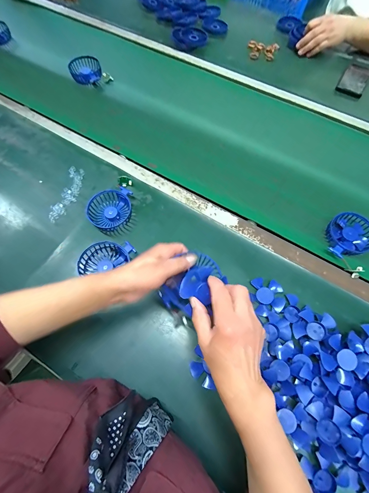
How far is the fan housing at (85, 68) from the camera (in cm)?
70.0
